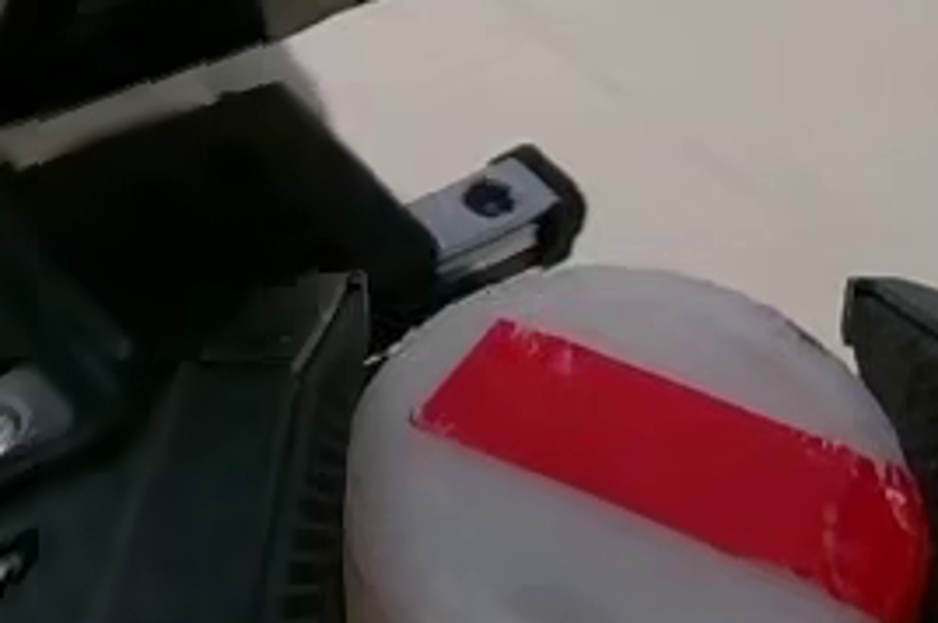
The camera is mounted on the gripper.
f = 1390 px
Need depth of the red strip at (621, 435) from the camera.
0.085 m
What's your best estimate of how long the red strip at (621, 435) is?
0.031 m
